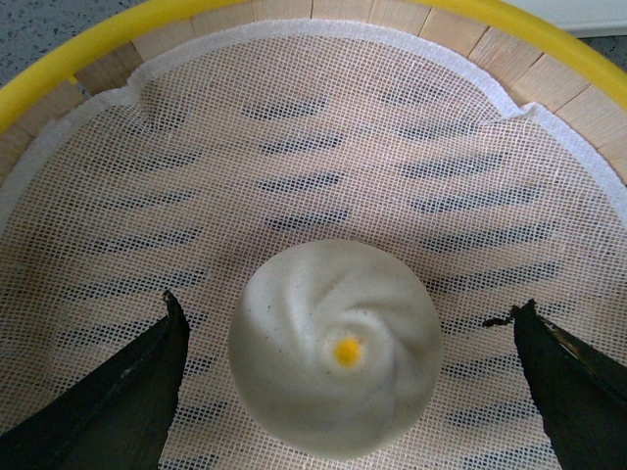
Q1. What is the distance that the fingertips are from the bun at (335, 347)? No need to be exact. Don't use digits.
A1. two centimetres

